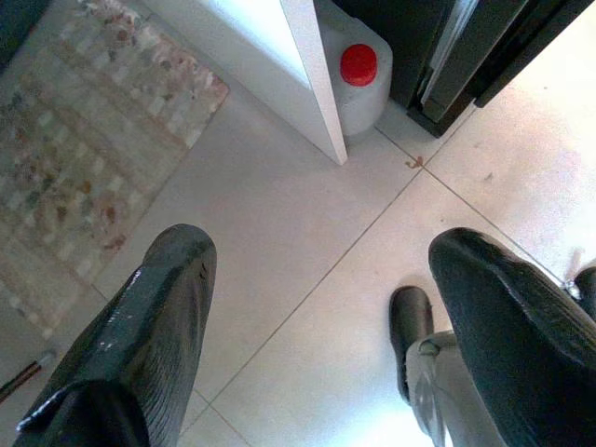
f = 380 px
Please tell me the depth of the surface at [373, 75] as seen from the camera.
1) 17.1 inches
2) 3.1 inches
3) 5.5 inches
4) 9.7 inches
1
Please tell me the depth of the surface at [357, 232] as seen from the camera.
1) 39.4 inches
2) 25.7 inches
2
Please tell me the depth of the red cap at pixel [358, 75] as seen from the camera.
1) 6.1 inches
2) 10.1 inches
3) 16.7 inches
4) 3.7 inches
3
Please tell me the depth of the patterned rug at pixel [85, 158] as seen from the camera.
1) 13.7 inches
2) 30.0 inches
2
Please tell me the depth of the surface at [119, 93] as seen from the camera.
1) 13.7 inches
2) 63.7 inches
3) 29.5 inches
3
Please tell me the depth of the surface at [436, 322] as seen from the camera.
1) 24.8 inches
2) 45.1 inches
1
